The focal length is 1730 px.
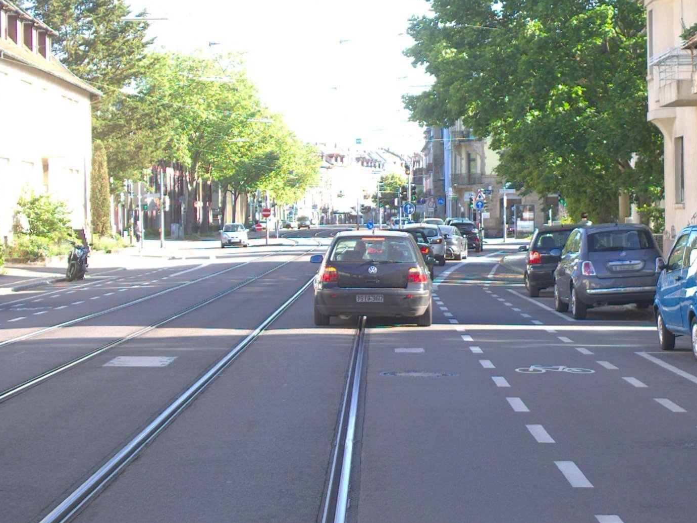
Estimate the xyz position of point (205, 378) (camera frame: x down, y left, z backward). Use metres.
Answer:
(1.15, 1.41, -17.13)

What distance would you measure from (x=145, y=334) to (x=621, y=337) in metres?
6.42

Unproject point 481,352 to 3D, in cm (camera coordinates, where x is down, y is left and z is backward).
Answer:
(106, -155, -2016)

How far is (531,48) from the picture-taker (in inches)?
1765

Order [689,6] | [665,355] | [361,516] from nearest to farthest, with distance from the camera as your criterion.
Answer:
[361,516] → [665,355] → [689,6]

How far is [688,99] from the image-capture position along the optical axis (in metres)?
35.2

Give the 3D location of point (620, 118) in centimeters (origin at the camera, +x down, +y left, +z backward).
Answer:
(-351, -675, -4268)

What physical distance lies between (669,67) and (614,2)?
12.2 feet

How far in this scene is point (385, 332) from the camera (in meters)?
23.5

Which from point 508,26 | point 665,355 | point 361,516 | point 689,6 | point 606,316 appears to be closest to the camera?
point 361,516

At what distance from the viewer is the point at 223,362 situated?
1898cm

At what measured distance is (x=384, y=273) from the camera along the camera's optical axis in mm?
23998

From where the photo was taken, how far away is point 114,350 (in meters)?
20.5

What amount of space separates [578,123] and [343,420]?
31093mm

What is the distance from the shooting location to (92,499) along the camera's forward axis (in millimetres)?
9854

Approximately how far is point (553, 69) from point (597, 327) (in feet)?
64.4

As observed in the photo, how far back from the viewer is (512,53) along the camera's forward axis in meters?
45.1

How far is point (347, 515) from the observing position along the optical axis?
9277 mm

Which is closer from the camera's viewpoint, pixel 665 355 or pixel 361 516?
pixel 361 516

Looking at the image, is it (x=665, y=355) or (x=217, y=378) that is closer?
(x=217, y=378)

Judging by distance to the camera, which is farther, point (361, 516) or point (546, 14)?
point (546, 14)

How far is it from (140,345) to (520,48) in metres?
25.1

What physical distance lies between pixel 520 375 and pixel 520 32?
2911 cm
